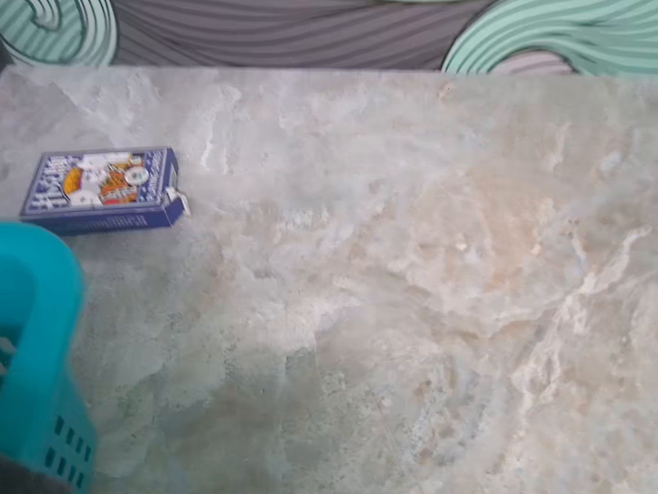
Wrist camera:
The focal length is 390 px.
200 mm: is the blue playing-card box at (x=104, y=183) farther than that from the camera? Yep.
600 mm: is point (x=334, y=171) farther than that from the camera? Nope.
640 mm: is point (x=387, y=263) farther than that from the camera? Nope.
